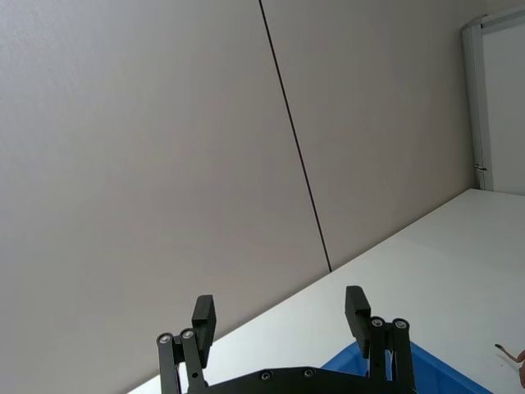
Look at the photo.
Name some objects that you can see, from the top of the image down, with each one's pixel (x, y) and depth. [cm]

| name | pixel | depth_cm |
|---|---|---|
| whiteboard | [504, 50] | 58.3 |
| blue plastic bin | [432, 376] | 30.3 |

